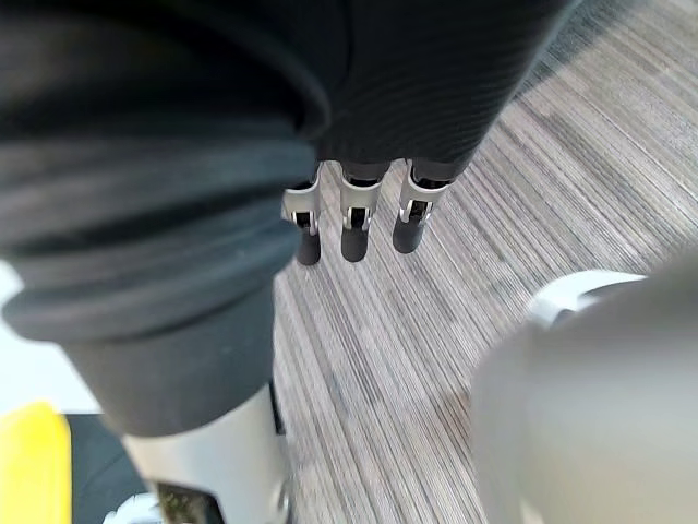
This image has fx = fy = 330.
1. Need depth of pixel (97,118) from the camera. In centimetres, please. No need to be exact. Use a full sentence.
Looking through the camera, pixel (97,118) is about 4 cm away.
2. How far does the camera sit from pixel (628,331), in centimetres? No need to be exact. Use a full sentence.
Pixel (628,331) has a depth from the camera of 17 cm.
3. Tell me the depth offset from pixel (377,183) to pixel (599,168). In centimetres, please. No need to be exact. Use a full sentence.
The front-to-back separation from pixel (377,183) back to pixel (599,168) is 37 cm.
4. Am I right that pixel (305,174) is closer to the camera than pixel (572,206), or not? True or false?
true
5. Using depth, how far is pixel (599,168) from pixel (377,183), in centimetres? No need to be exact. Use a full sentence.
Taking depth into account, pixel (599,168) and pixel (377,183) are 55 cm apart.
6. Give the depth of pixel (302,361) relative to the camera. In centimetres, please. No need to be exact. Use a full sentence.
Seen from the camera, pixel (302,361) lies at a depth of 70 cm.
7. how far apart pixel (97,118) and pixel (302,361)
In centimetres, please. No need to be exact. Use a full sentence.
Between pixel (97,118) and pixel (302,361), the distance is 69 cm.
